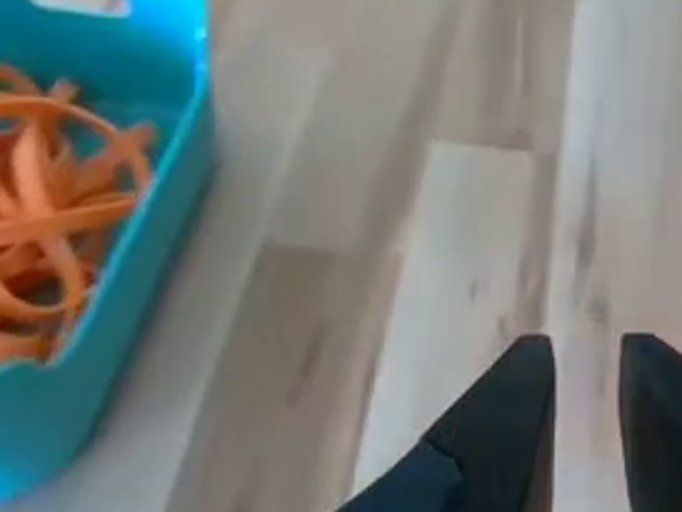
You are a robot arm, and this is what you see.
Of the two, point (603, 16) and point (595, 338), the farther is point (603, 16).
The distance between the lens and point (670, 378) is 3.3 inches.
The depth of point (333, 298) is 9.5 inches.
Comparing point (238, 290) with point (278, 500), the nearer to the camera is point (278, 500).
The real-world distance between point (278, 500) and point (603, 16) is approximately 8.4 inches.
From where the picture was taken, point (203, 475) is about 8.5 inches away.
